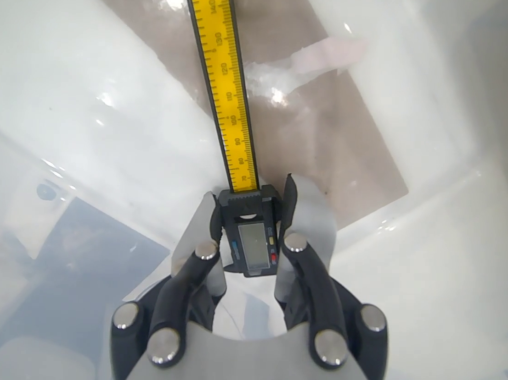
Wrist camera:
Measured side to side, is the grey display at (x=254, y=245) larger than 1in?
No.
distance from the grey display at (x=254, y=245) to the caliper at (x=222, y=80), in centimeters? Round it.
8
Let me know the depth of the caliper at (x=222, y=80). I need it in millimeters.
85
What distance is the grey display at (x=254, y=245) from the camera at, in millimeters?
127
